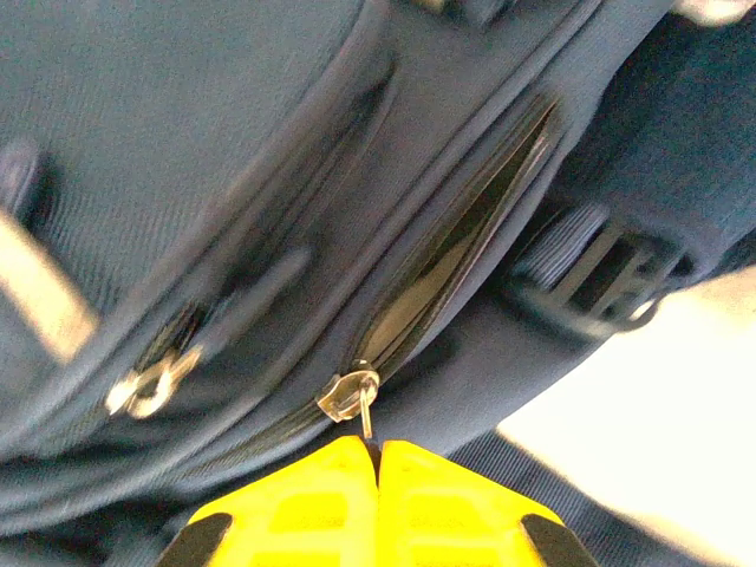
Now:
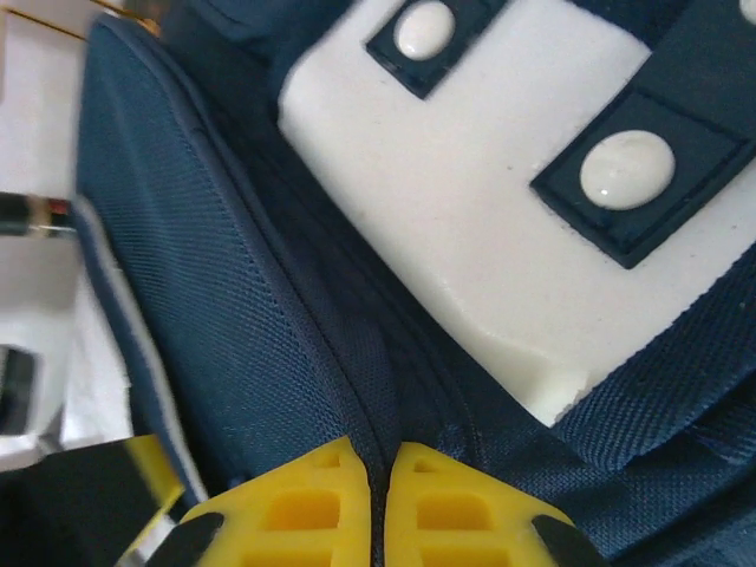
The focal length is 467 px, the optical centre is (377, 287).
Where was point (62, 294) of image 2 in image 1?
out of view
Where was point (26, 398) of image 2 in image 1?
out of view
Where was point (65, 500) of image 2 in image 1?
out of view
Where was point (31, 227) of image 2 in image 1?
out of view
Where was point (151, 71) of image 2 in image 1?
out of view
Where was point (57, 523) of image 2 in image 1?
out of view
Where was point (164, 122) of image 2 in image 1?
out of view
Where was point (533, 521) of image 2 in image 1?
on the gripper
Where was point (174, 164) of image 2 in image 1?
out of view
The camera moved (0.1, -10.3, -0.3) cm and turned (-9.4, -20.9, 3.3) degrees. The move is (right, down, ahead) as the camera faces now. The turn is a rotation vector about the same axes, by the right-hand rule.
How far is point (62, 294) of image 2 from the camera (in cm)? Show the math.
Same point in image 1: out of view, so can't triangulate
Depth by eye ≈ 58.8 cm
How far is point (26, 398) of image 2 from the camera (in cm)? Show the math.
Same point in image 1: out of view, so can't triangulate
Depth by eye ≈ 24.5 cm
